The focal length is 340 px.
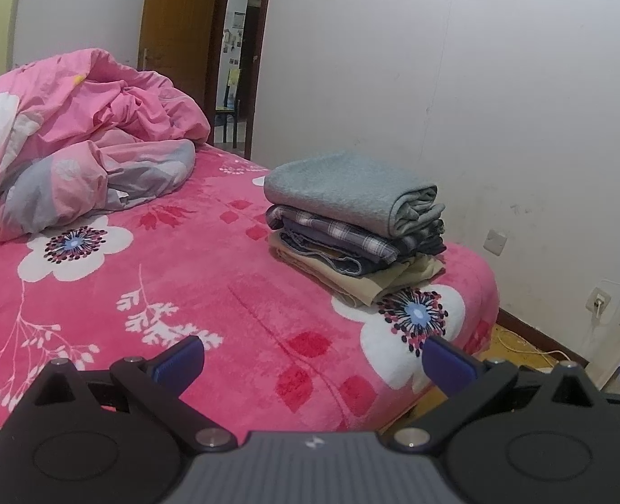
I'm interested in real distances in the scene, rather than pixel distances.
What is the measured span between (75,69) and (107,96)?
13.4 centimetres

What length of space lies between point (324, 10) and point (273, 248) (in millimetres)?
1404

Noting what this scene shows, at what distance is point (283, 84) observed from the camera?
1672mm

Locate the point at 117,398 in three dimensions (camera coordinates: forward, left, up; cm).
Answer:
(8.1, 5.7, -4.3)

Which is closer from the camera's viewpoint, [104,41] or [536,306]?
[536,306]

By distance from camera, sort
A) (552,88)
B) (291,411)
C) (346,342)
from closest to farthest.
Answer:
(291,411)
(346,342)
(552,88)

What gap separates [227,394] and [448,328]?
340 millimetres

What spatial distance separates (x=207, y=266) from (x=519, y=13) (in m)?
1.273

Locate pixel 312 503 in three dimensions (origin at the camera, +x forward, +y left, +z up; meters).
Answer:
(0.043, 0.000, -0.040)

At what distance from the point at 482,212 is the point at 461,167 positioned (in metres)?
0.187

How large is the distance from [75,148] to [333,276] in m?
0.593

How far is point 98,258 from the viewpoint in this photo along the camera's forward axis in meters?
0.502

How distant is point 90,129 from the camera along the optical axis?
2.197 feet

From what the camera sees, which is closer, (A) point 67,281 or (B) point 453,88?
(A) point 67,281

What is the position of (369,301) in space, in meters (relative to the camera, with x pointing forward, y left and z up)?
(0.440, -0.078, -0.065)

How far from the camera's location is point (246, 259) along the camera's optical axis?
0.556m

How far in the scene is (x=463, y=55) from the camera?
0.998 metres

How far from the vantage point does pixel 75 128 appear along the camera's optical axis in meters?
0.628

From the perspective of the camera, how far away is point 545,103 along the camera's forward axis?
2.804 feet

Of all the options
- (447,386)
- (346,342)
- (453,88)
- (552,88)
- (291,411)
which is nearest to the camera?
(447,386)

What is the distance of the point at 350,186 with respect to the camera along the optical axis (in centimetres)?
47.7

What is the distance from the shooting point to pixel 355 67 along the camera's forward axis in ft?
4.402

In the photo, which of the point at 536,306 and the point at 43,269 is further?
the point at 536,306
